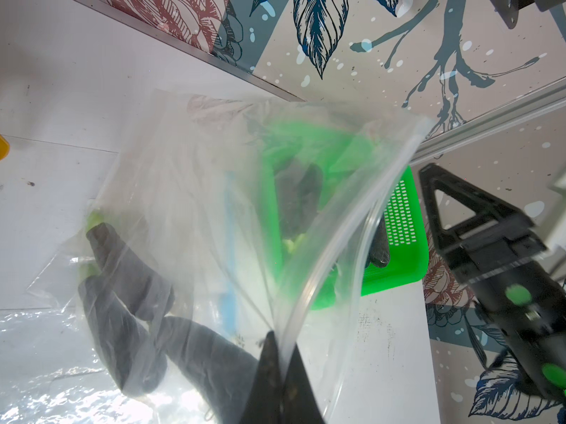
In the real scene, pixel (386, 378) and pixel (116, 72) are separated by 27.7 inches, point to point.
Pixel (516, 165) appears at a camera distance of 22.1 inches.
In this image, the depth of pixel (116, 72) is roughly 13.3 inches.
